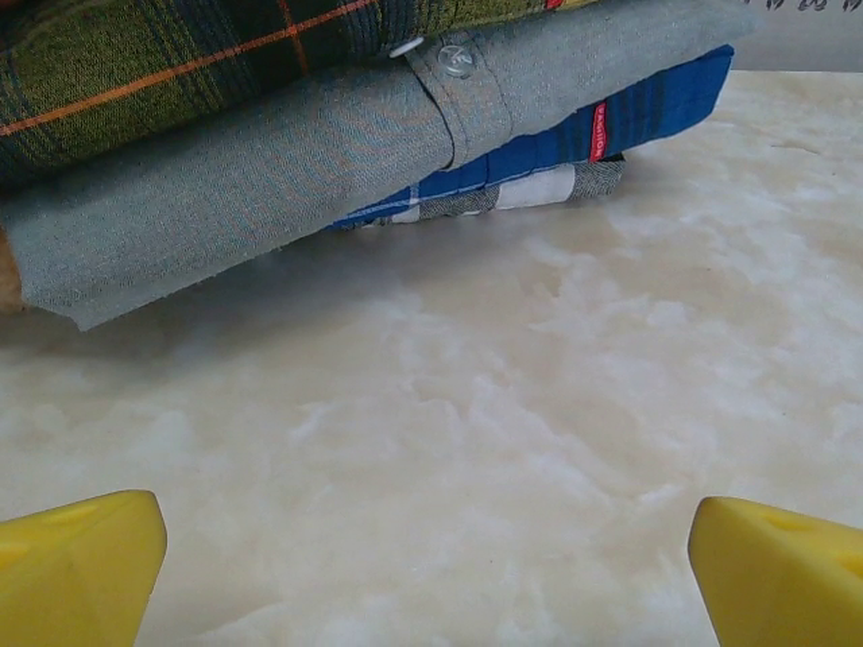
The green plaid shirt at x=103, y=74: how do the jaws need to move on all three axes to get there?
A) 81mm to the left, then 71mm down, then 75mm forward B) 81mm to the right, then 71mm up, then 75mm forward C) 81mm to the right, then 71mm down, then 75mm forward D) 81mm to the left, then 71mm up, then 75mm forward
D
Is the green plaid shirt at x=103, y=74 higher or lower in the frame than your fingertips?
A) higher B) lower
A
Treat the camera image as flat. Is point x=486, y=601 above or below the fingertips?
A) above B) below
B
